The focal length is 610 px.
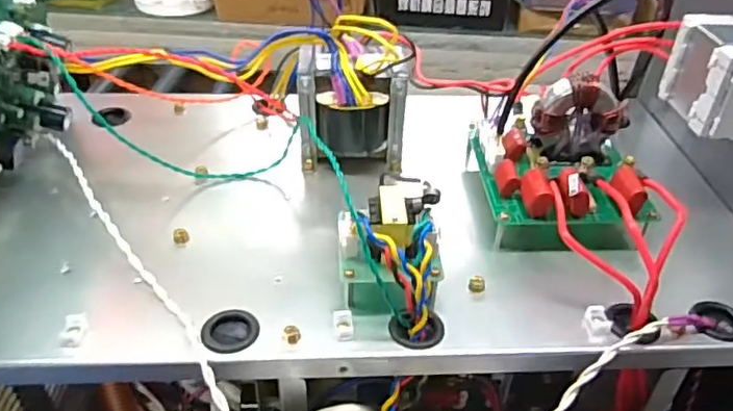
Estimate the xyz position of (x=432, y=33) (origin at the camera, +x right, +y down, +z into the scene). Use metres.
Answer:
(0.085, -0.215, 0.783)

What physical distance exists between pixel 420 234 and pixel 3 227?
0.923ft

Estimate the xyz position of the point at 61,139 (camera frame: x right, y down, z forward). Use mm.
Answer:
(-217, -46, 447)

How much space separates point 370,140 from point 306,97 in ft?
0.178

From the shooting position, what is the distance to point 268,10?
2.457 feet

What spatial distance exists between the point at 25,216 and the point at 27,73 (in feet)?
0.322

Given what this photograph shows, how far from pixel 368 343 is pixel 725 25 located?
0.334 meters

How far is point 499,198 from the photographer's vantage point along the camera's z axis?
1.275ft

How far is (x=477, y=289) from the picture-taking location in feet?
1.152

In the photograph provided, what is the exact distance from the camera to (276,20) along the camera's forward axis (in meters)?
0.753

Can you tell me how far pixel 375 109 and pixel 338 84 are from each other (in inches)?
1.31

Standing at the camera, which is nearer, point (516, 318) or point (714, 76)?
point (516, 318)

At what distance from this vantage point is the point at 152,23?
79.1 centimetres

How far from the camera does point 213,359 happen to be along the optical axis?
304 millimetres

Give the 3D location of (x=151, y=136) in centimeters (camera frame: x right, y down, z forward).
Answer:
(-18.0, -5.6, 52.4)

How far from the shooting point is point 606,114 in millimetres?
412

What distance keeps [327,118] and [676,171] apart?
285 mm

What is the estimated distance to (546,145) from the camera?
0.421 meters

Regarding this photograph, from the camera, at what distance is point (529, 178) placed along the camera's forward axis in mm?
382
